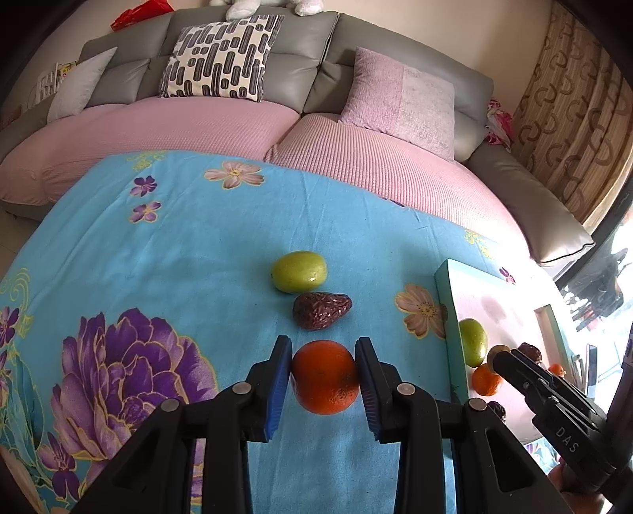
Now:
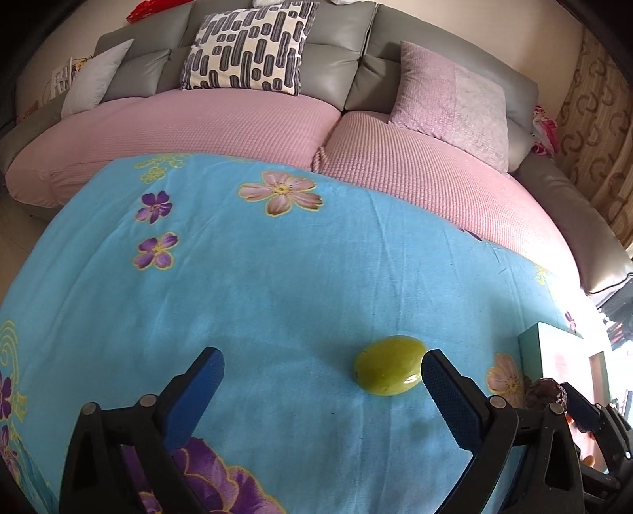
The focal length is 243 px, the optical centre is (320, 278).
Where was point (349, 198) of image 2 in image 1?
[285, 177]
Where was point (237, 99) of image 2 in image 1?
[207, 106]
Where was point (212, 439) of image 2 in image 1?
[171, 318]
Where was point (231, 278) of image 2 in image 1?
[195, 225]
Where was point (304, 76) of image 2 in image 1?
[267, 84]
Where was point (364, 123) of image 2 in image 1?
[317, 123]
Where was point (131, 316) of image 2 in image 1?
[126, 249]
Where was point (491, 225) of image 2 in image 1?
[421, 198]
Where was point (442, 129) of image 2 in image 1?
[387, 124]
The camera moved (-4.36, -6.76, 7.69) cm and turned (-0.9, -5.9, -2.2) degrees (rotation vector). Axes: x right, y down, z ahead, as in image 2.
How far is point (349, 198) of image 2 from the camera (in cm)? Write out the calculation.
Same point in image 1: (285, 177)
Lens distortion: too large to triangulate
Depth ≈ 26.0 cm
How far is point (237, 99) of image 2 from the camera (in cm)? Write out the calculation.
Same point in image 1: (207, 106)
Lens distortion: too large to triangulate
Depth ≈ 43.5 cm
